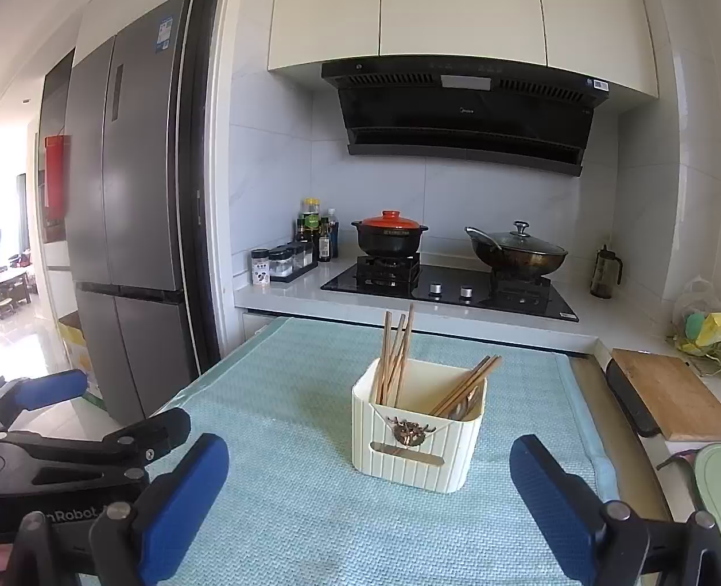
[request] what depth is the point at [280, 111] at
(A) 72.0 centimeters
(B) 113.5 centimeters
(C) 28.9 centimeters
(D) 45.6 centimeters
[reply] B
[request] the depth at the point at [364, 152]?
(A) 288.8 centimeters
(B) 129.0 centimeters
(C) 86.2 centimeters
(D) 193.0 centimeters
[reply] B
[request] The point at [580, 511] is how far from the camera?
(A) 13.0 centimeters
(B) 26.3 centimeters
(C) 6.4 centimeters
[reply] C
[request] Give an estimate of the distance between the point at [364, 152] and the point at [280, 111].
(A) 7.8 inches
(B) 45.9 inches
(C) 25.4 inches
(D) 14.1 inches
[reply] D
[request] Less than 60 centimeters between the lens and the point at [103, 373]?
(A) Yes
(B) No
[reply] B
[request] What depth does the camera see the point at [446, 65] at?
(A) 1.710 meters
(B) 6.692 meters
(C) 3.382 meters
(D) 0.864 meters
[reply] D
